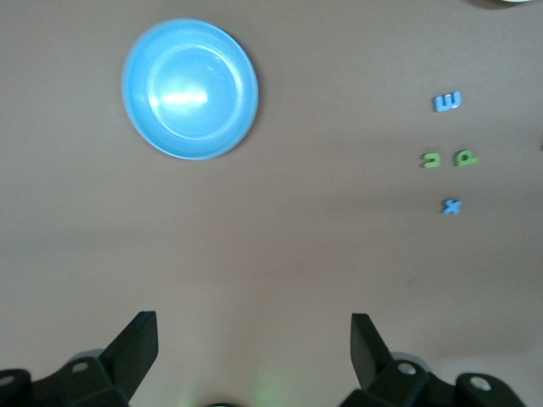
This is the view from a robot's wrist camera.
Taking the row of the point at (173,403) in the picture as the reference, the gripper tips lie above it.
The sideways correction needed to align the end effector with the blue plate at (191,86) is 11.9 cm to the left.
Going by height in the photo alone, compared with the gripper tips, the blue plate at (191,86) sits higher.
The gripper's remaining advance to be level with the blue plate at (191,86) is 36.3 cm.
